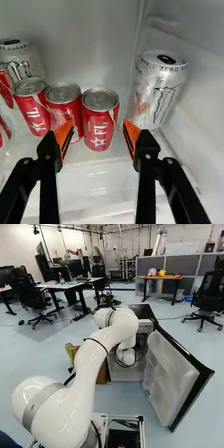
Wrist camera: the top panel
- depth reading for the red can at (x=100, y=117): 6.7 inches
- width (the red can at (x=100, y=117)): 1.9 inches
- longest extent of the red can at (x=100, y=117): 4.2 inches
